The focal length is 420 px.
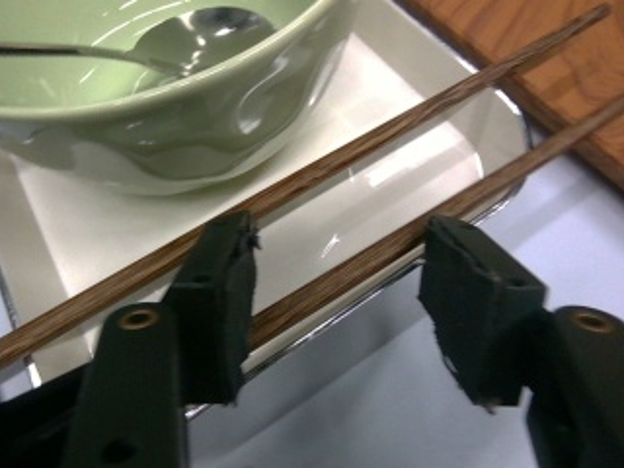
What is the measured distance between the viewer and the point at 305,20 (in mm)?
76

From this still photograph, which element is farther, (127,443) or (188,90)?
(188,90)

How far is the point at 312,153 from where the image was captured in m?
0.14

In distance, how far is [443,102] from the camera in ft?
0.40

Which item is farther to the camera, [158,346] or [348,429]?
[348,429]

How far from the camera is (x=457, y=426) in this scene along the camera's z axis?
10.7cm

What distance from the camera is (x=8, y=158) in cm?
14.7

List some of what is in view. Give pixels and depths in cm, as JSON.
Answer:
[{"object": "pale green bowl", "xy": [180, 137], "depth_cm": 8.5}, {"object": "small shiny rectangular tray", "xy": [82, 242], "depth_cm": 13.3}, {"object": "metal spoon", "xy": [188, 34], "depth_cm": 13.5}]

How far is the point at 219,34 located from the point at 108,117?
81 mm

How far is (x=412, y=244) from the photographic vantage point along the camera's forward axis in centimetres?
9.5

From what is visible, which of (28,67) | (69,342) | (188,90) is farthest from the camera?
(28,67)

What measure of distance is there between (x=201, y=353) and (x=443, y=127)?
11.3 cm

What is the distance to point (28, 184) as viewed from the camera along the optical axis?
0.471ft

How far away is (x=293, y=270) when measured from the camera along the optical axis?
0.409ft

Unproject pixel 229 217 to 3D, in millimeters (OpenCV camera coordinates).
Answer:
(-18, -4, 92)

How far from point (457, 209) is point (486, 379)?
1.59 inches

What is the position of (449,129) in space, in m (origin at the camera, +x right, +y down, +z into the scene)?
(0.046, -0.035, 0.144)

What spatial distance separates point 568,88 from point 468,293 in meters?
0.11
